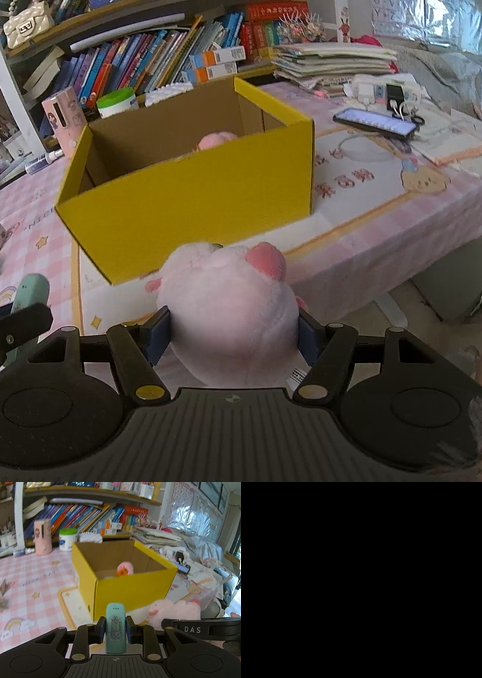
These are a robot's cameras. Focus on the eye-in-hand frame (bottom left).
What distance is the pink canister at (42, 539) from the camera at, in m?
Around 0.482 m
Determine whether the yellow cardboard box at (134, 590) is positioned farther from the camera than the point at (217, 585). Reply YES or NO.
NO
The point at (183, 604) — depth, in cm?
Around 19.8 cm
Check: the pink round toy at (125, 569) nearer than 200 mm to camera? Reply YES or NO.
NO
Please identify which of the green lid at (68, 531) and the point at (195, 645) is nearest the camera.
The point at (195, 645)
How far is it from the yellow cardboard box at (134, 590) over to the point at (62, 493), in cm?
Around 69.2 cm
